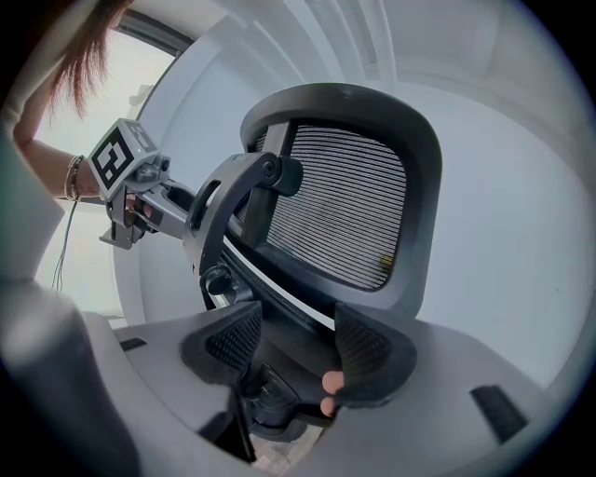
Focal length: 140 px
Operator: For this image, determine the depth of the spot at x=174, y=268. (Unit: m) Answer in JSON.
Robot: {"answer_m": 0.512}
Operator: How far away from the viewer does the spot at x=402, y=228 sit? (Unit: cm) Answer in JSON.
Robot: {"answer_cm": 8.8}
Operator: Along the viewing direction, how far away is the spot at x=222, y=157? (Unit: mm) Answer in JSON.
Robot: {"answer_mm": 523}
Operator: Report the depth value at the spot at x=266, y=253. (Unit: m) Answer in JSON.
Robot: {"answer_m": 0.113}
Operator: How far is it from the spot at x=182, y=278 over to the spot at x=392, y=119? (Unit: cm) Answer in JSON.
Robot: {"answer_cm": 83.0}
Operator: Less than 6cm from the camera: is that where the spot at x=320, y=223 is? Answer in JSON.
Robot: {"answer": false}
